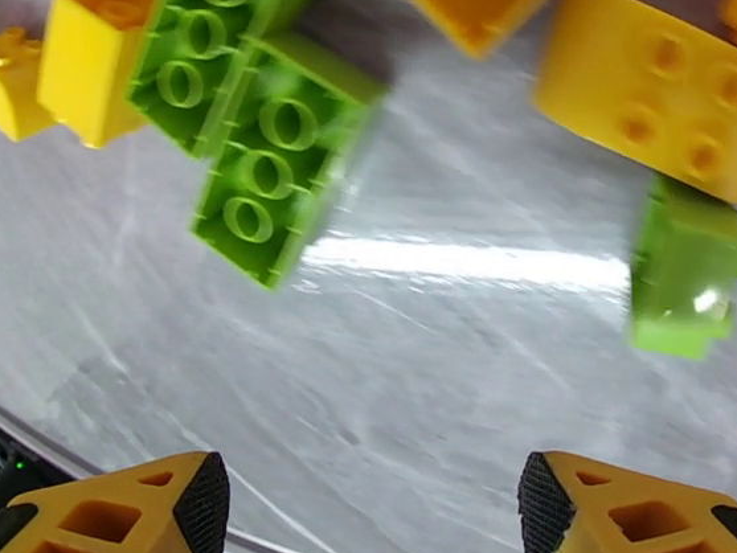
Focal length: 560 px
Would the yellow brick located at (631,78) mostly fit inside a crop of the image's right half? yes
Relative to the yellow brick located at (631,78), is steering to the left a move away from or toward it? away from
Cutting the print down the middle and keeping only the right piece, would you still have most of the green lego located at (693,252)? yes
